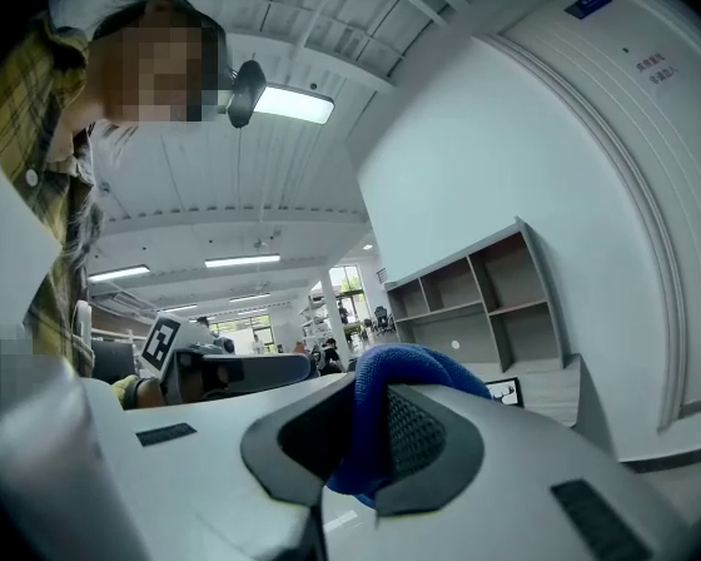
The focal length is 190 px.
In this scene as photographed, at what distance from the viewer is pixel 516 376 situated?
462mm

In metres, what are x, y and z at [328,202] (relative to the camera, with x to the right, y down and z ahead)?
(-0.217, -0.740, 1.718)

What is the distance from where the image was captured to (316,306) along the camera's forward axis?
10.433 ft

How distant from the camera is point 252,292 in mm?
3092

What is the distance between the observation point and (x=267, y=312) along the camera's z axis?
345.3 centimetres

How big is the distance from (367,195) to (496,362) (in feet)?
3.542

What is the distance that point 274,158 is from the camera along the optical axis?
110.0 centimetres

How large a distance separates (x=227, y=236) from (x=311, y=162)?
3.855 feet

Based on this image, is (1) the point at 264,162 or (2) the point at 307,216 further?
(2) the point at 307,216

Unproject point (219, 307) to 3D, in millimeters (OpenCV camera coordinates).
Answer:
(-2410, 505, 3171)

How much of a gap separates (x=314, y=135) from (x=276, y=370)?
131.3 centimetres

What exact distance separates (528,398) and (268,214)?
6.411 feet

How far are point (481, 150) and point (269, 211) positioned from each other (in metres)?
1.626

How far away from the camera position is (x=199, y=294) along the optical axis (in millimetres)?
2811

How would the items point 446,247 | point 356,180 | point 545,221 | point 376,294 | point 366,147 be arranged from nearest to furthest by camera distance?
1. point 545,221
2. point 446,247
3. point 366,147
4. point 356,180
5. point 376,294

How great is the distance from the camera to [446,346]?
2.579 feet

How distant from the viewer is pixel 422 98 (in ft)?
1.984

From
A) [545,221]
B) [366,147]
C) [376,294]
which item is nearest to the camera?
[545,221]

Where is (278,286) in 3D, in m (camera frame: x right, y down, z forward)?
(-1.237, 0.101, 3.193)

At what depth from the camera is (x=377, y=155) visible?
3.047 ft

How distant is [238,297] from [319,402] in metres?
3.496

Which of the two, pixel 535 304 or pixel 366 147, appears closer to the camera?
pixel 535 304

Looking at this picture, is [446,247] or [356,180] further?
[356,180]
